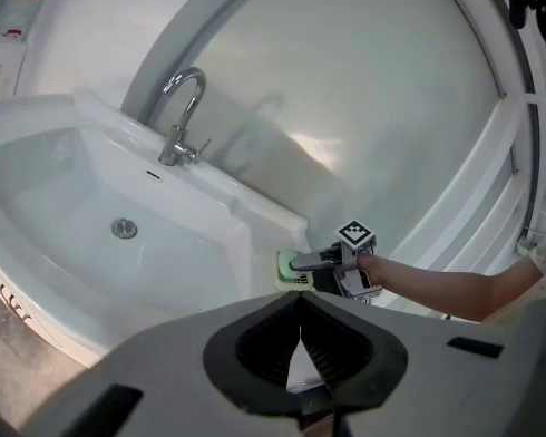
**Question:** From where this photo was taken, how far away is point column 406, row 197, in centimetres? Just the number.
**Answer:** 77.2

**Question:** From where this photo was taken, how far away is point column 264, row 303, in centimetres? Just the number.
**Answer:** 9.1

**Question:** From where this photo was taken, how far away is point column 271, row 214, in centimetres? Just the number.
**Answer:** 60.2

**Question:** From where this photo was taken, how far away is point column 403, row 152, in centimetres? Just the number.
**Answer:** 64.2

